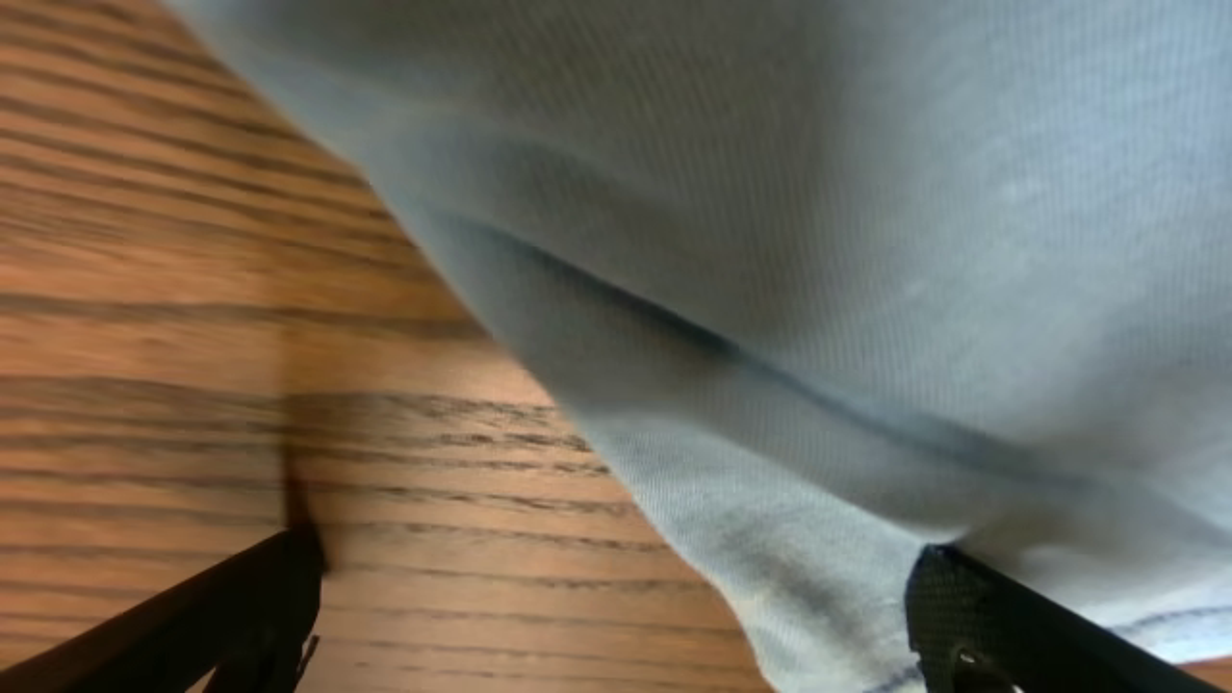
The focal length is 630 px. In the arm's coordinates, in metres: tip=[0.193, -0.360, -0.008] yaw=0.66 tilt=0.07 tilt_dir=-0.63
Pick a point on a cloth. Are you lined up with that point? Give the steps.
Cloth: at (828, 230)
Spot straight below the gripper: (611, 562)
Offset right in the image ≈ 0.022 m
Offset up in the image ≈ 0.055 m
Image right, in the arm's axes = (cos(yaw), sin(yaw)) = (cos(0.66), sin(0.66)) = (0.790, 0.613)
Image up, in the arm's axes = (-sin(yaw), cos(yaw)) = (-0.613, 0.790)
Move = offset right × image right + offset up × image up = 0.022 × (0.790, 0.613) + 0.055 × (-0.613, 0.790) = (-0.016, 0.057) m
Goal = tip + move = (0.193, -0.360) + (-0.016, 0.057) = (0.177, -0.303) m
Length of the move = √((-0.016)² + 0.057²) = 0.059 m
Lined up (within 0.02 m)? 0.059 ≥ 0.02, so no
